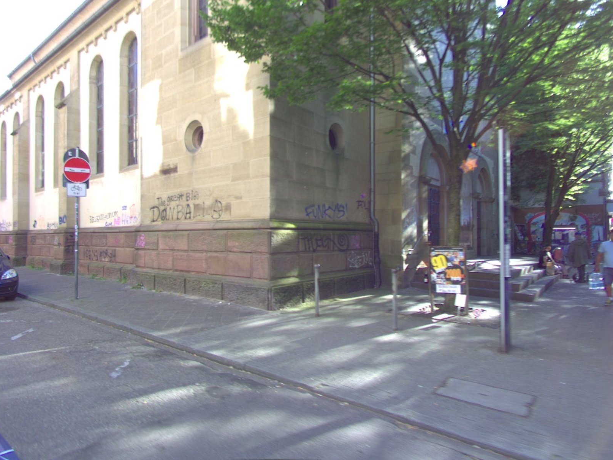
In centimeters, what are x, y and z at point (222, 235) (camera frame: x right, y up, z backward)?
(-184, -13, -823)

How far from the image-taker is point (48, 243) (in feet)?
52.1

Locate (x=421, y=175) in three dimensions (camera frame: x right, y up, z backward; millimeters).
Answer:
(3367, 1561, -11532)

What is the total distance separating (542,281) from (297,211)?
7838mm

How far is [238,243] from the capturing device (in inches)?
312

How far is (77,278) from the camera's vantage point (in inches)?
528

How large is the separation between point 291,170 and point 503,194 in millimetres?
4275

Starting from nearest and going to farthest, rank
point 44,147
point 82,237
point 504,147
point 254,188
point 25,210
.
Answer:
1. point 504,147
2. point 254,188
3. point 82,237
4. point 44,147
5. point 25,210

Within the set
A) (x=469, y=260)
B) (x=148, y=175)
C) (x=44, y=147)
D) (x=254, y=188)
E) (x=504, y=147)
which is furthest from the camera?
(x=44, y=147)

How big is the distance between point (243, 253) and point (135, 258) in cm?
436

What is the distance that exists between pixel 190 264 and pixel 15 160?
15.0 meters

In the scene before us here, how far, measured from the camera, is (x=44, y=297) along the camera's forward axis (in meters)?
9.55

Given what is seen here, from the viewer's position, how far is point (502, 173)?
5134 millimetres

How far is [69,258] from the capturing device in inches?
542

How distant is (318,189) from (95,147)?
32.5ft

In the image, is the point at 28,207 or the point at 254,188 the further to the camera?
the point at 28,207

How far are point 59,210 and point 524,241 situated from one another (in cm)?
3039

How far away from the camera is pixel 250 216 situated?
25.9ft

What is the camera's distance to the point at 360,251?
1015cm

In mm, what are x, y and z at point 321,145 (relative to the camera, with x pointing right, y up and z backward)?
(337, 1936, -9089)

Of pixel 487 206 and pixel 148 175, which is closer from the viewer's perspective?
pixel 148 175

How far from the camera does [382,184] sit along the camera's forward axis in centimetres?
1083

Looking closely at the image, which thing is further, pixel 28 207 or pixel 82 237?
pixel 28 207
